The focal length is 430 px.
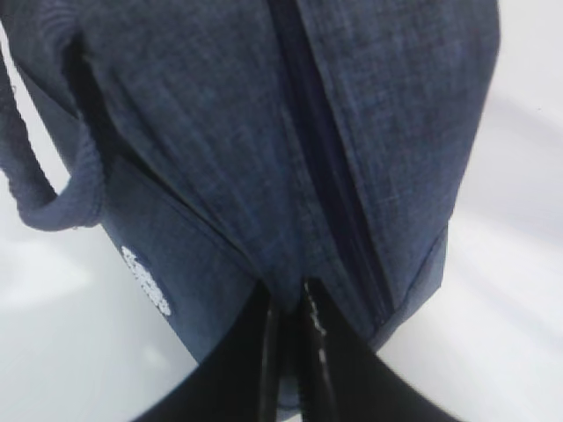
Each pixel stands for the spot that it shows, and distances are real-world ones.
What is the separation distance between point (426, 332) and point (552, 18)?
1.267 feet

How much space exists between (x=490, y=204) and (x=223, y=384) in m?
0.289

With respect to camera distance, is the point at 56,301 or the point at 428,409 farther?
the point at 56,301

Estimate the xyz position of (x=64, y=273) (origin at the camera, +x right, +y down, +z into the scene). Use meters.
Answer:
(-0.133, 0.047, 0.267)

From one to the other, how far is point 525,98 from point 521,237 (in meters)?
0.149

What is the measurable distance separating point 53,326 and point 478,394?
0.782ft

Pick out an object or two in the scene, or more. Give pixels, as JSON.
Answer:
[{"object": "white logo", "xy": [144, 279]}]

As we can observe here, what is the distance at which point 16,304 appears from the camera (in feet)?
0.836

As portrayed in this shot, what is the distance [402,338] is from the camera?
25.2cm

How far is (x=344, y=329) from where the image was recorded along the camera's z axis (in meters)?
0.090

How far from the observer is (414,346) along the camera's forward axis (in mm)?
249

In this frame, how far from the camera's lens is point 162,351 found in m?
0.244

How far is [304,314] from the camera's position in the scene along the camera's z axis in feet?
0.314

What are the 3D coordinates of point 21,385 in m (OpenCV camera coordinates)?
(-0.137, 0.100, 0.230)

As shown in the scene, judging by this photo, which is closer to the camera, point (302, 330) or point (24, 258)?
point (302, 330)

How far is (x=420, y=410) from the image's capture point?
0.063 meters

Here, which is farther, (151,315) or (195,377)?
(151,315)

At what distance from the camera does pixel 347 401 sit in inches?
2.56
